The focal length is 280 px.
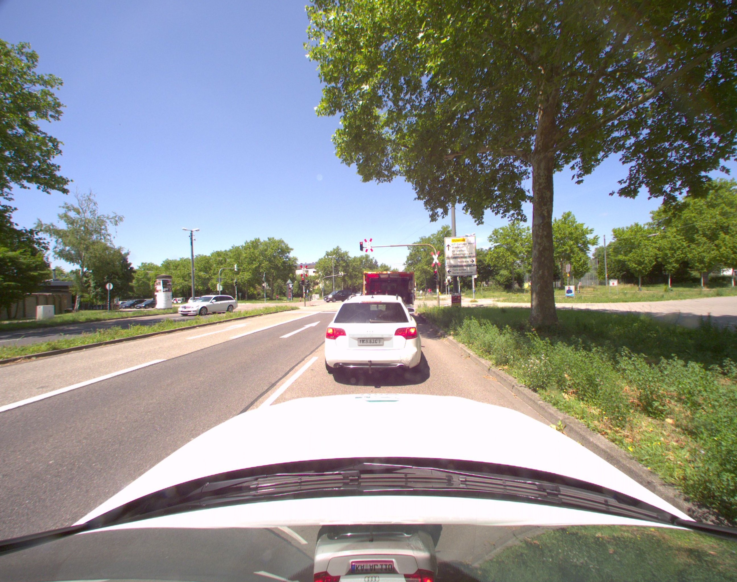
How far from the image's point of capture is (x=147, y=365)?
5944 millimetres

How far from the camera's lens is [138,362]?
247 inches

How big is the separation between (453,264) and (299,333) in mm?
12015

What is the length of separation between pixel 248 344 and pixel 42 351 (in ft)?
16.4

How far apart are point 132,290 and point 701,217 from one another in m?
80.7

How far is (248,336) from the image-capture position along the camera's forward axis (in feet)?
32.3

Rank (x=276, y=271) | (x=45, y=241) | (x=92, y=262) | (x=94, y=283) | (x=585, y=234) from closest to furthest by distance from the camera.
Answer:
(x=45, y=241), (x=92, y=262), (x=94, y=283), (x=585, y=234), (x=276, y=271)

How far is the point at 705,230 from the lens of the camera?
1551 inches

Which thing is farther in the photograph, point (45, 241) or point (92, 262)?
point (92, 262)

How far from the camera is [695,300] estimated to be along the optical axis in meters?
18.7

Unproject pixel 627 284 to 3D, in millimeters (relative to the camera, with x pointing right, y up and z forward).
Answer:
(42271, 777, 45894)

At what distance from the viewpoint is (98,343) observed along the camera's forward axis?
8.40 m

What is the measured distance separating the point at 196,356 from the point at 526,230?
55848 millimetres

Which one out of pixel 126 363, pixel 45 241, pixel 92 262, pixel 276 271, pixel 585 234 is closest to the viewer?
pixel 126 363

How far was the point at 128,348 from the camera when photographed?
8060 millimetres

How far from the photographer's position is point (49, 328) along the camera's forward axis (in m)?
14.0

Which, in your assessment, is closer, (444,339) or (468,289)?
(444,339)

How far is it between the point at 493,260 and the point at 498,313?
43.6 metres

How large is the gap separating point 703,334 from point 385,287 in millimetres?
11276

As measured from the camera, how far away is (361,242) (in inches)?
1019

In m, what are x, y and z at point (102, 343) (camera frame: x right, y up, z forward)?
(-8.40, -1.66, 8.54)

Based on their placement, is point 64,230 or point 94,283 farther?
point 94,283

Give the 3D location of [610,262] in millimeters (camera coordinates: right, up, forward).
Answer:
(49591, 5514, 57750)
